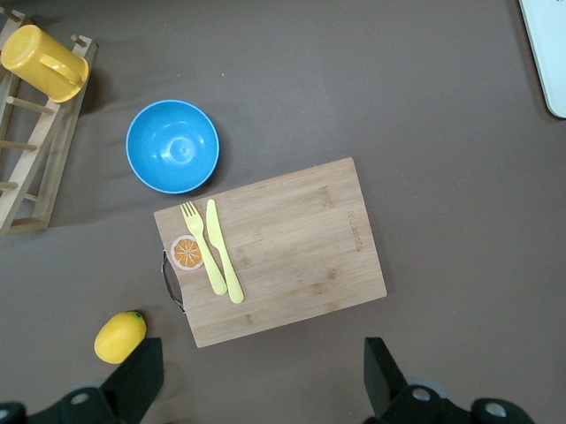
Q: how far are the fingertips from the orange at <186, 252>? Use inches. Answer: The Euclidean distance from the gripper fingertips to the orange at <186, 252> is 16.0 inches.
